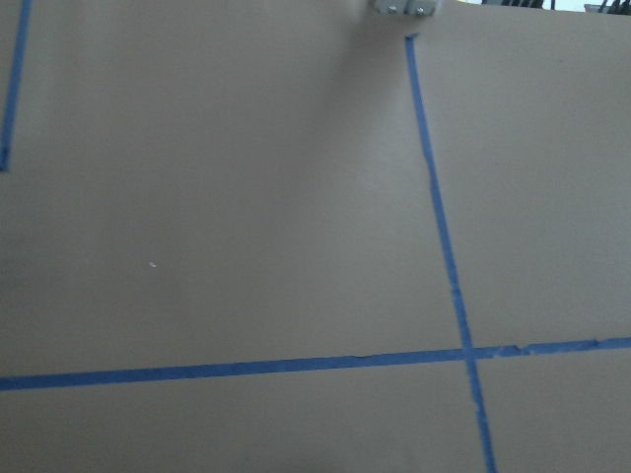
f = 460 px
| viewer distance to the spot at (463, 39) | 0.53 m |
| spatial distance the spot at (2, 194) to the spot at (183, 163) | 0.16 m |
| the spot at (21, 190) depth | 0.40 m |
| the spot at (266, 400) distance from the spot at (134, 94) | 0.32 m |
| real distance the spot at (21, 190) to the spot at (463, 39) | 0.49 m |
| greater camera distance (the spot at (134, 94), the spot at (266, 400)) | the spot at (134, 94) |
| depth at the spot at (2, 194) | 0.40 m |
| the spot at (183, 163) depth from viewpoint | 0.43 m |
